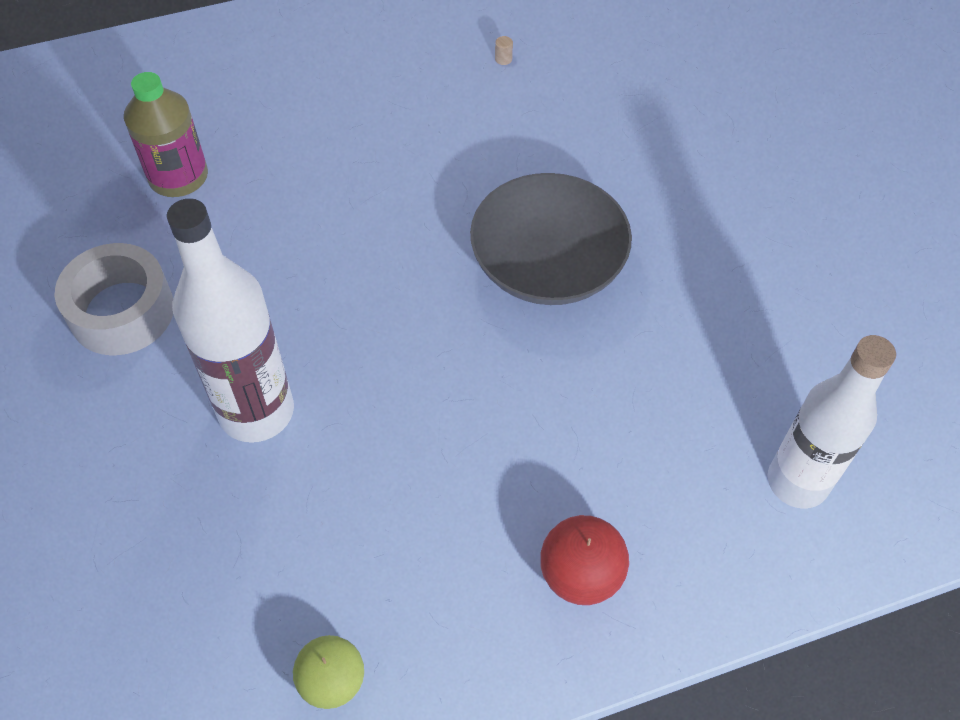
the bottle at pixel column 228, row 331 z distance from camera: 880 mm
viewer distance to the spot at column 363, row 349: 1097 mm
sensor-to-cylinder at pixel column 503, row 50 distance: 1297 mm
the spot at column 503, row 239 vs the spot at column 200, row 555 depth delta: 184 mm
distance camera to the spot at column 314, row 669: 869 mm
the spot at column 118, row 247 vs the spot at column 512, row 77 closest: The spot at column 118, row 247
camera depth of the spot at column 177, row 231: 800 mm
